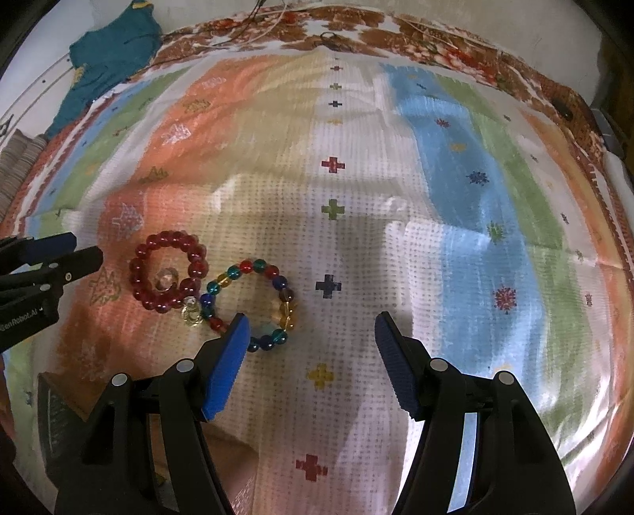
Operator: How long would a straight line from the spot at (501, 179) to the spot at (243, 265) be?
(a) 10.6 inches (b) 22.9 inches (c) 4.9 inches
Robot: (a)
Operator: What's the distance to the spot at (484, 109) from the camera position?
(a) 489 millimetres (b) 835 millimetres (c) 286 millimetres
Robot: (c)
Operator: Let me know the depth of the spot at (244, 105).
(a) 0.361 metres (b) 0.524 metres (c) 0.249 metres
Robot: (c)
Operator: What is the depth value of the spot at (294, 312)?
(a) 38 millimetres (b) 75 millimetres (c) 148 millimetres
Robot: (c)
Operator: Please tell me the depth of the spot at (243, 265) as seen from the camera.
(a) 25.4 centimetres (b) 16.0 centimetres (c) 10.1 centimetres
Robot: (b)
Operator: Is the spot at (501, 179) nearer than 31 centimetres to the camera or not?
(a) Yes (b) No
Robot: (a)
